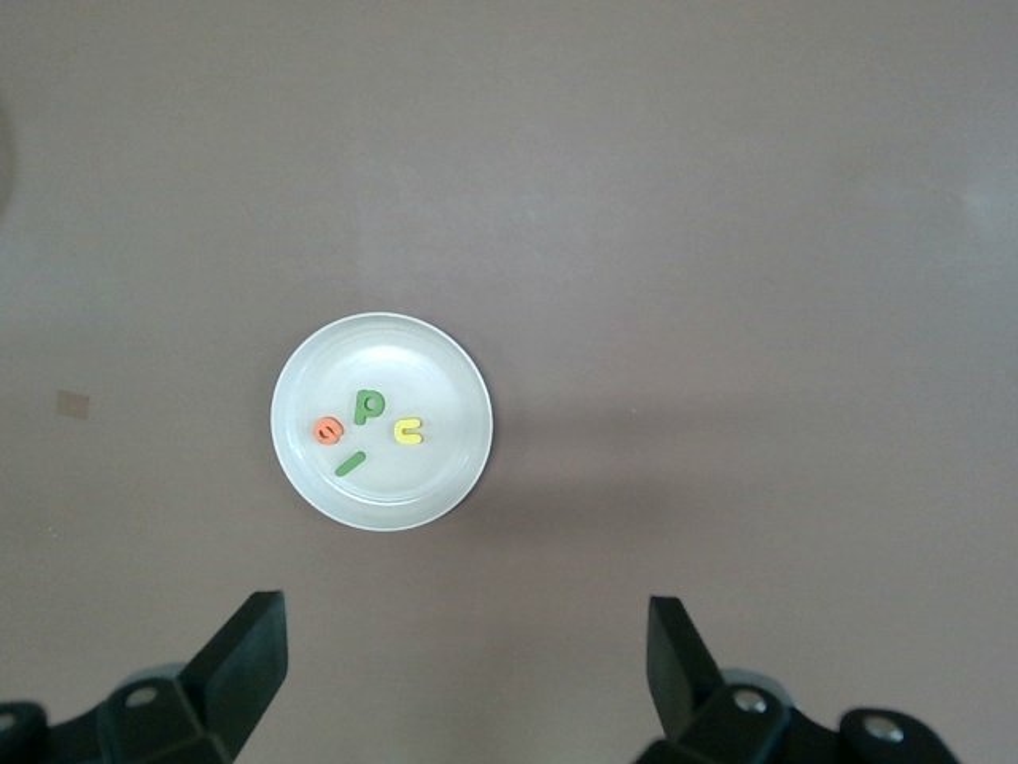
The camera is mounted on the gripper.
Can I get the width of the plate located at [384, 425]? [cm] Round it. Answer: 20
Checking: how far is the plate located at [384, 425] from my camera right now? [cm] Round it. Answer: 57
